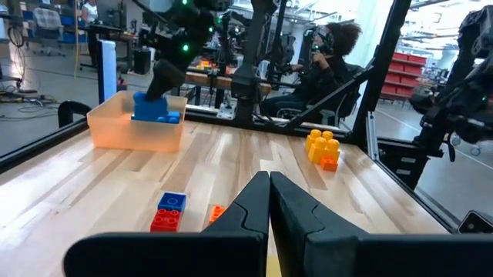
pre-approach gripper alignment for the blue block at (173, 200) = 116 mm to the left, 144 mm down.
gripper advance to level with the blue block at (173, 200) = 205 mm.
